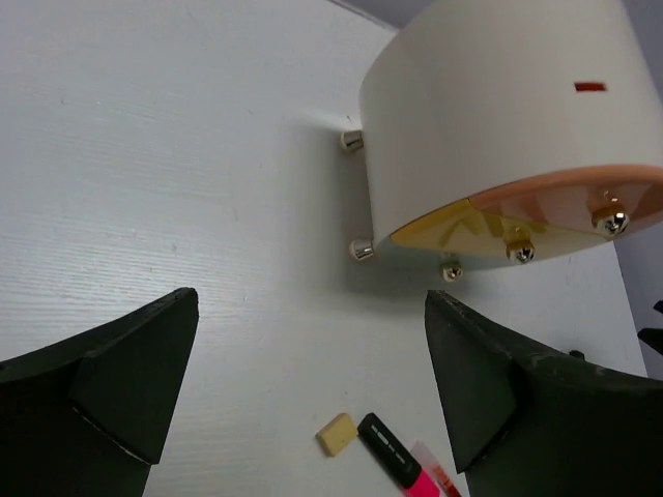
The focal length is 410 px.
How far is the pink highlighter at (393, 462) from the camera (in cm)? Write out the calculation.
True size ≈ 2.7 cm
Edges: (385, 469), (408, 451)
Size in the image = √((408 - 385)² + (469 - 451)²) = 29 px
Distance from the camera = focal length · true size / size in the image = 410 · 2.7 / 29 = 38.2 cm
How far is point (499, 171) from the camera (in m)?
0.257
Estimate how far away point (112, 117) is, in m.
0.340
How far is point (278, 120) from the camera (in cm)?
42.7
